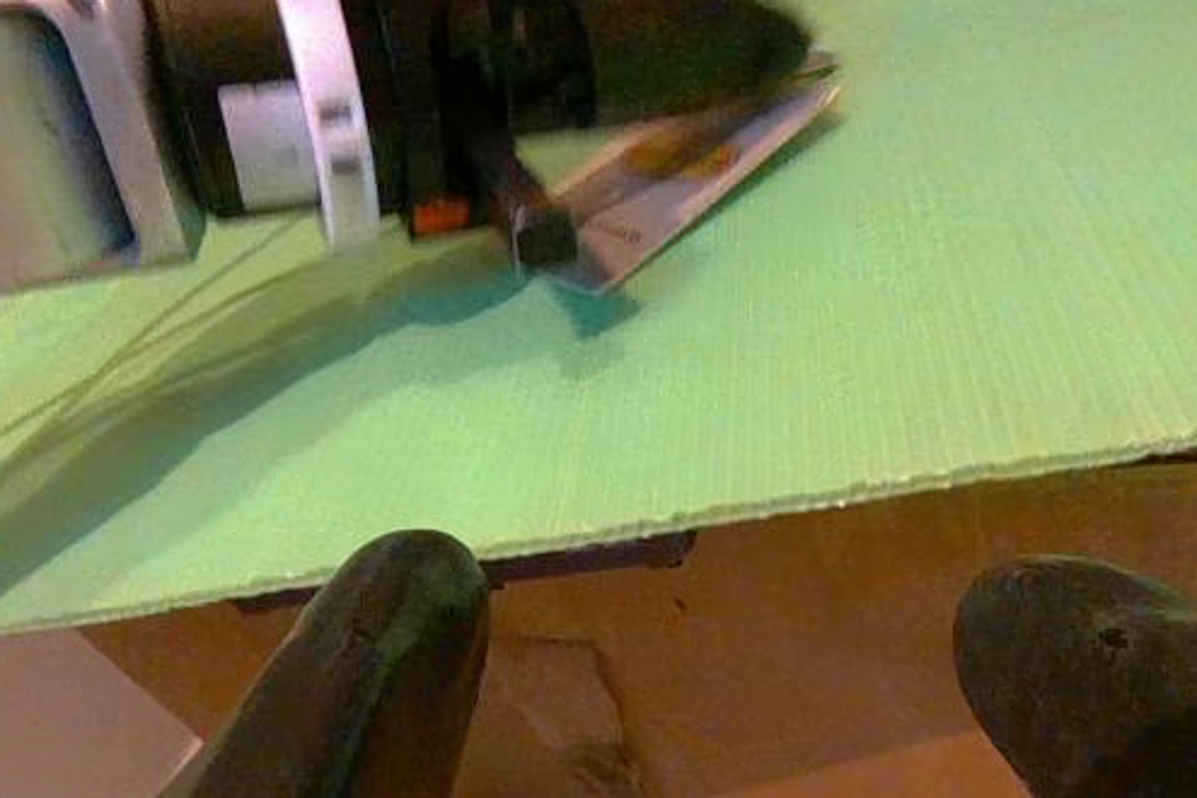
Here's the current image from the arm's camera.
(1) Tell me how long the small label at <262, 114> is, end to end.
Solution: close to 2.4 cm
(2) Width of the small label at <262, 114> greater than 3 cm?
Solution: No.
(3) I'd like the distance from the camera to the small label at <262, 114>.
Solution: The camera is 19.0 cm from the small label at <262, 114>.
